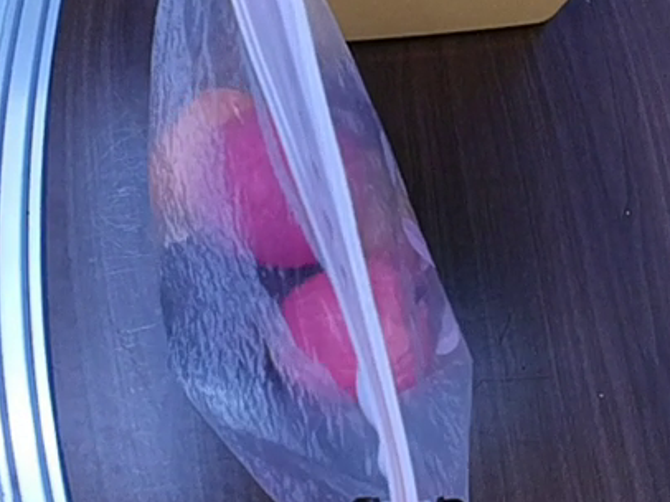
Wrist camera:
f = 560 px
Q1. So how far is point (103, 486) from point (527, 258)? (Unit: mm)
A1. Looks like 356 mm.

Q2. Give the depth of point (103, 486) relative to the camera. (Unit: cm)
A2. 36.0 cm from the camera.

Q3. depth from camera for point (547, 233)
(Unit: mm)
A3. 404 mm, roughly.

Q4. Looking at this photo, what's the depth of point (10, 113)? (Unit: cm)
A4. Close to 41.3 cm.

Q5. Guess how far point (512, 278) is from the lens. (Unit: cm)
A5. Around 39.6 cm.

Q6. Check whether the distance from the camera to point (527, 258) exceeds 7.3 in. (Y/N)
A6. Y.

